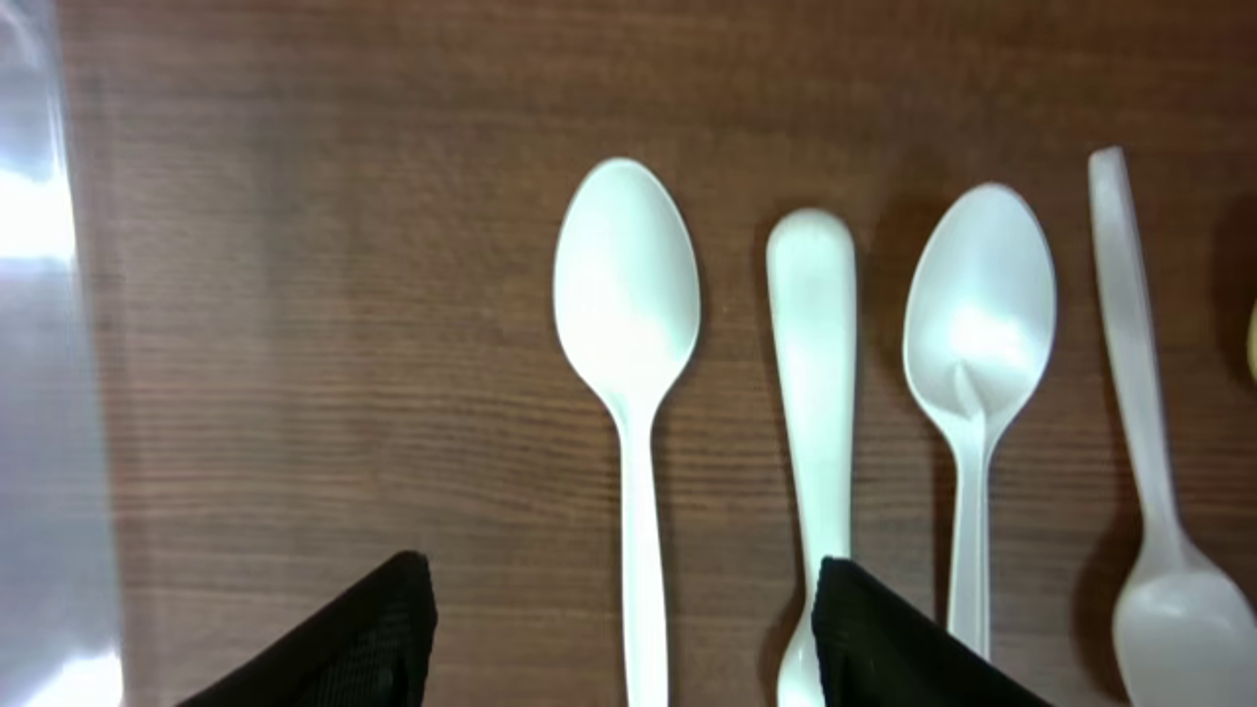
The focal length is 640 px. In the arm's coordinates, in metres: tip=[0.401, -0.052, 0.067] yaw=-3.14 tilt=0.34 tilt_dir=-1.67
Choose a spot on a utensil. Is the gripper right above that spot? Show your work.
Utensil: at (1185, 625)
Going straight down, the gripper lands at: (613, 457)
Offset right in the picture: about 0.150 m
Offset up in the picture: about -0.042 m
Picture right, in the arm's axes = (cos(yaw), sin(yaw)) = (cos(-3.14), sin(-3.14)) = (-1.000, -0.002)
Picture up, in the arm's axes = (-sin(yaw), cos(yaw)) = (0.002, -1.000)
Move = offset right * picture right + offset up * picture up = 0.150 * (-1.000, -0.002) + (-0.042) * (0.002, -1.000) = (-0.150, 0.042) m
New position = tip + move = (0.401, -0.052) + (-0.150, 0.042) = (0.251, -0.010) m
Length of the move = sqrt((-0.150)^2 + 0.042^2) = 0.156 m
Lined up (within 0.02 m)? 0.156 >= 0.02, so no
